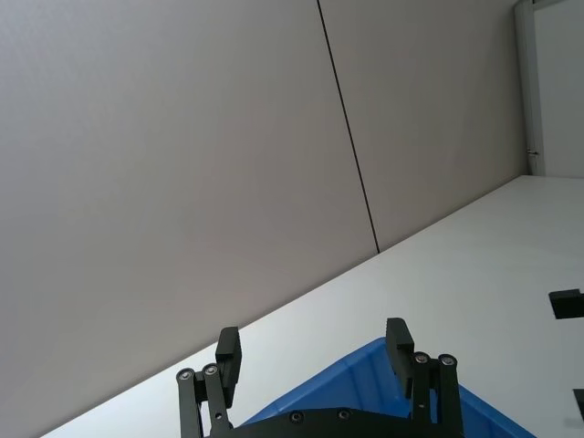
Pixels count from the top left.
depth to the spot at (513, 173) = 80 centimetres
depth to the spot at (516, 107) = 76 centimetres
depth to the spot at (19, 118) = 40 centimetres
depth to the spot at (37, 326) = 44 centimetres
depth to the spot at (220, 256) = 53 centimetres
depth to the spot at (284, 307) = 58 centimetres
